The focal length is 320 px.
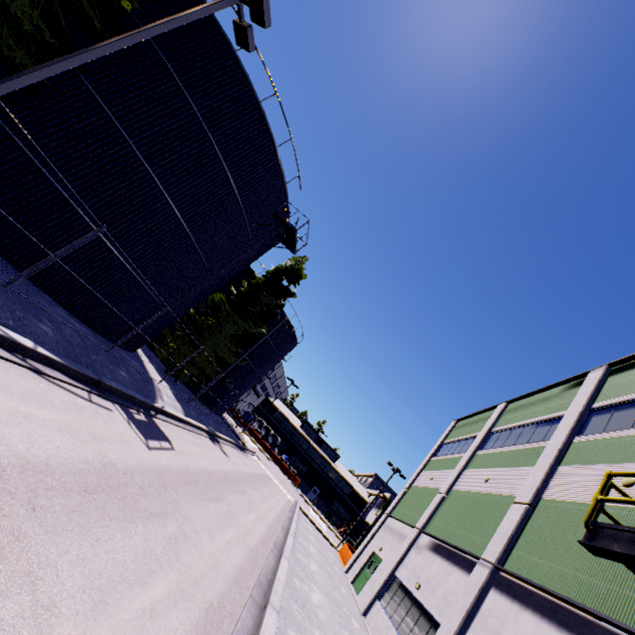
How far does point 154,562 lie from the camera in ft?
17.7

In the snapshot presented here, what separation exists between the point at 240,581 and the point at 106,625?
4.90 meters

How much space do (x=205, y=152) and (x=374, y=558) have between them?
26.6m

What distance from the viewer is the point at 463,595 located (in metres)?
11.1

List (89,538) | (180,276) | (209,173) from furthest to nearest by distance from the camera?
(180,276)
(209,173)
(89,538)

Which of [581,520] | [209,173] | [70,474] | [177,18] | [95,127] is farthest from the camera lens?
[209,173]

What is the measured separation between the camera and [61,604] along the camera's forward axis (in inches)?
135

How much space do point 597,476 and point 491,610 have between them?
17.6 ft

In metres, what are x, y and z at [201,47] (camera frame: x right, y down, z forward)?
(-4.87, -11.32, 13.41)

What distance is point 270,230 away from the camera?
19.3 meters

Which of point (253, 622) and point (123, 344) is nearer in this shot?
point (253, 622)

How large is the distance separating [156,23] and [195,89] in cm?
578

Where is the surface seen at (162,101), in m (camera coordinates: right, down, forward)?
(-6.27, -8.73, 12.93)

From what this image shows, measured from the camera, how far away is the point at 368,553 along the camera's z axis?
23056 mm

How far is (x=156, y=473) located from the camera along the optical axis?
8.44 m

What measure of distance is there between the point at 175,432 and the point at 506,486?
14766mm

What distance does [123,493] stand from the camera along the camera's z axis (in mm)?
6252

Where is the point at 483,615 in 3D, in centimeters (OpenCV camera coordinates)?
(517, 931, 1005)

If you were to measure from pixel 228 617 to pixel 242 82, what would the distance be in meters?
18.4

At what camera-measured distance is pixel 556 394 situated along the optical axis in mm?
16885

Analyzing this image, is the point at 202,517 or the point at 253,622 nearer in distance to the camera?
the point at 253,622

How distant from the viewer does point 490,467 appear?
671 inches

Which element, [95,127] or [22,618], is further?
[95,127]
